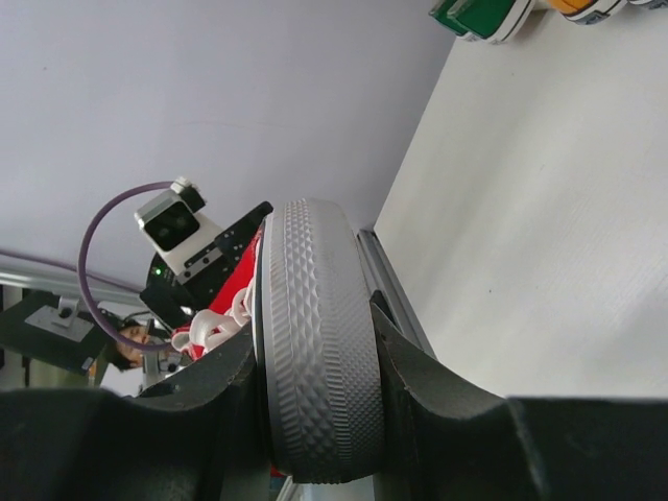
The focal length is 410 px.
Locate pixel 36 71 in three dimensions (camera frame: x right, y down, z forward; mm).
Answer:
(-496, -304, 673)

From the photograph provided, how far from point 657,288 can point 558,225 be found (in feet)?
0.38

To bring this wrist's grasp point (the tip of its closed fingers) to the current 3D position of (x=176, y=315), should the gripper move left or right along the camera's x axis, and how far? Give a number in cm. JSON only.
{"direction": "left", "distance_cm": 12.7}

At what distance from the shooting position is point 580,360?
1.157 feet

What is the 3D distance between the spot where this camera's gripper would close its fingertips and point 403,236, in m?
0.59

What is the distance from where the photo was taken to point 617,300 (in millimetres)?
333

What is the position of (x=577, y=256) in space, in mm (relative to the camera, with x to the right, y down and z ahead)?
(227, 2, 378)

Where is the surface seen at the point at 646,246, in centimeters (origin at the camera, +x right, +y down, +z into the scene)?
(24.7, -0.6, 31.9)

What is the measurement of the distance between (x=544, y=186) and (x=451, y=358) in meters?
0.24

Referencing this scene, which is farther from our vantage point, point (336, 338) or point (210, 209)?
point (210, 209)

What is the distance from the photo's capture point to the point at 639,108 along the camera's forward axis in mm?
348

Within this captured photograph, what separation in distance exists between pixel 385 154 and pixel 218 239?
54.5cm

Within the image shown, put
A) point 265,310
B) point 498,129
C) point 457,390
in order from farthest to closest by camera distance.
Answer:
1. point 498,129
2. point 265,310
3. point 457,390

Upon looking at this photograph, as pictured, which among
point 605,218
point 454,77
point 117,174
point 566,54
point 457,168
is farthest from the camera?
point 117,174

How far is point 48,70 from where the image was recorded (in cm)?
67.5

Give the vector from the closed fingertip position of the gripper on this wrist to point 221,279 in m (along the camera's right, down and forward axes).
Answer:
(-0.101, 0.003, 0.234)

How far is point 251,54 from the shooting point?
70.4 centimetres

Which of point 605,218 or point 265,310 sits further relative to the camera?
point 605,218

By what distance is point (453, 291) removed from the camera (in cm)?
55.0

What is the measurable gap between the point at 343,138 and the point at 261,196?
8.15 inches

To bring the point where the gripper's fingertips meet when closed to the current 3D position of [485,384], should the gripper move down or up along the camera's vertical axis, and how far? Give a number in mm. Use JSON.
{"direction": "down", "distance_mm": 126}

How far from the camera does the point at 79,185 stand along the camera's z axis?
0.79 meters

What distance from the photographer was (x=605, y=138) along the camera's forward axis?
373 mm

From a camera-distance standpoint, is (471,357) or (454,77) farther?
(454,77)

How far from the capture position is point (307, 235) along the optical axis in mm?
105

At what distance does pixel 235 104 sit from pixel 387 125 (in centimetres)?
29.3

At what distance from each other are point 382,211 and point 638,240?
0.54 meters
